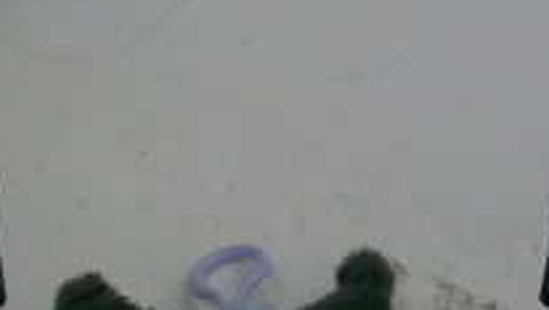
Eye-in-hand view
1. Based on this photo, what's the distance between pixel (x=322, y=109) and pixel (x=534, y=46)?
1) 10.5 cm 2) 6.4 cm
1
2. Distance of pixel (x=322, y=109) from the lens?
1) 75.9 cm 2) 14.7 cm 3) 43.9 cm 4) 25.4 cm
4
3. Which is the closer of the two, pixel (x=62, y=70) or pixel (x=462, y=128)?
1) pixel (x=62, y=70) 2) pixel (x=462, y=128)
2
